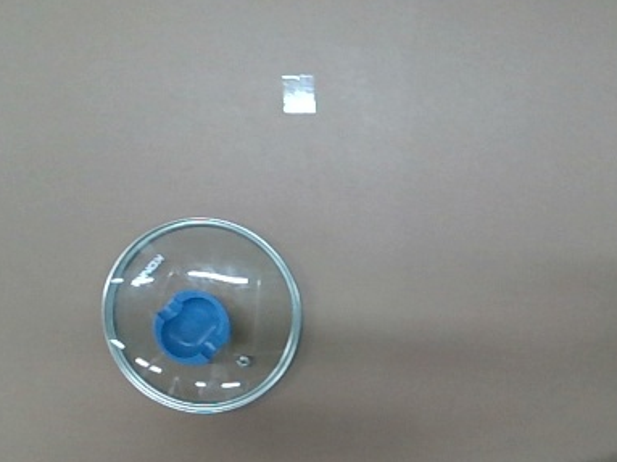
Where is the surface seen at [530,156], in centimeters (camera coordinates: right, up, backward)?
(18.4, 6.0, -52.6)

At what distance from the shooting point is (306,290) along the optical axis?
535 mm

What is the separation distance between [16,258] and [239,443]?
0.832 feet

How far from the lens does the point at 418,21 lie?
523 mm

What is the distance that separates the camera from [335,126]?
1.732 ft

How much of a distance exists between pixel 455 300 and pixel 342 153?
0.515 feet

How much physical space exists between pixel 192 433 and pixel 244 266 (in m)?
0.159

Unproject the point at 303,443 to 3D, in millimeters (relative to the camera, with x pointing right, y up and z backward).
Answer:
(-4, -190, -542)

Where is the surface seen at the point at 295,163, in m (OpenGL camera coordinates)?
(-0.011, 0.055, -0.530)

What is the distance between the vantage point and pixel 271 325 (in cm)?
53.7

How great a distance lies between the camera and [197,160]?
1.745 ft

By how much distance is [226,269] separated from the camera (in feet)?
1.757

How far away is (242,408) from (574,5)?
0.433 meters

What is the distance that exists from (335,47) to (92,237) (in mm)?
259

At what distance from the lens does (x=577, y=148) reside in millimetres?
525

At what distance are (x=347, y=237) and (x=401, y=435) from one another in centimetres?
18.3

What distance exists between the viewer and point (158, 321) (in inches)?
19.13

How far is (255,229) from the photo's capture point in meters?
0.534
